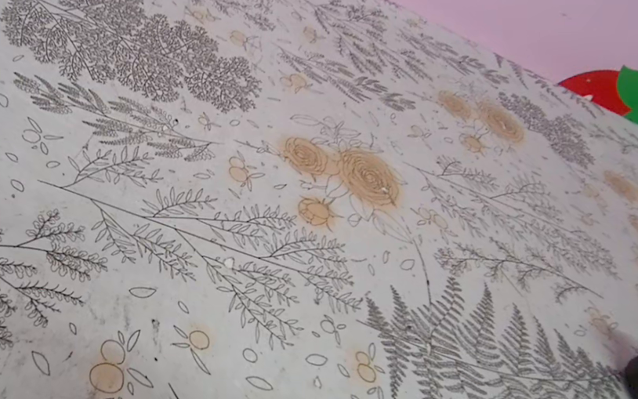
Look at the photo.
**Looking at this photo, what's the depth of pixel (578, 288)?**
Its depth is about 37.6 cm.

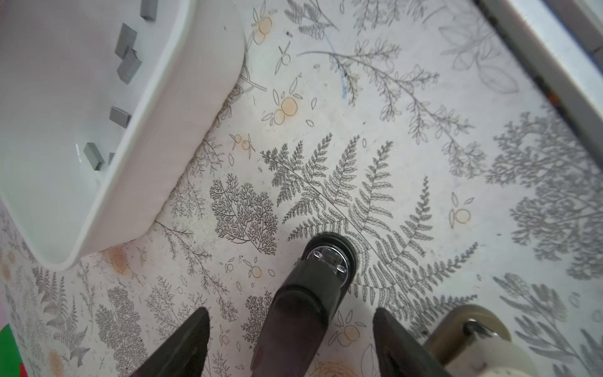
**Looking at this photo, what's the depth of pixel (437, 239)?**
Its depth is about 12.5 cm.

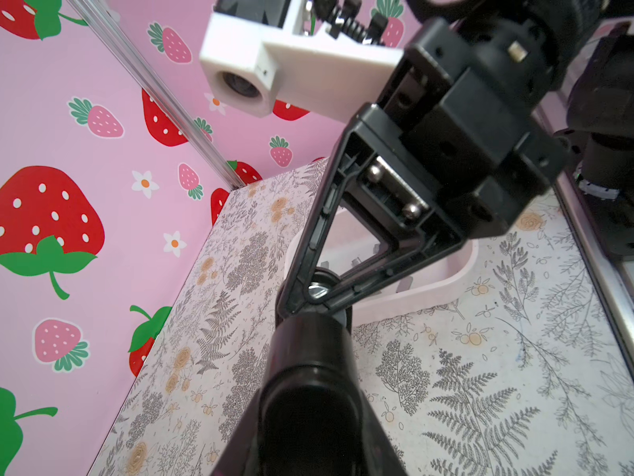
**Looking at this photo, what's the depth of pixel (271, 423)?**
Its depth is about 6.1 cm.

